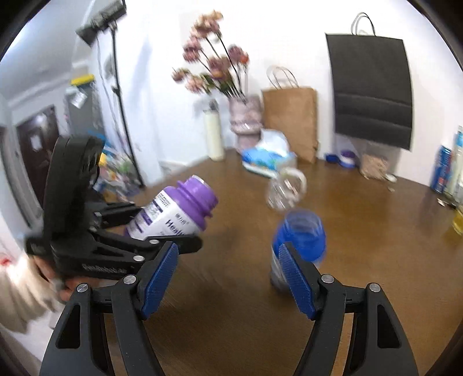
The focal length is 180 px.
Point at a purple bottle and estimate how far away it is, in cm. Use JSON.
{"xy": [176, 212], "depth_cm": 14.5}
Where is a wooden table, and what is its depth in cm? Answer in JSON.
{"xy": [375, 231], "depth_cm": 24.8}
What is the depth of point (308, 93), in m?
0.470
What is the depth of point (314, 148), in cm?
54.9
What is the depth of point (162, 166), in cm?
135.2
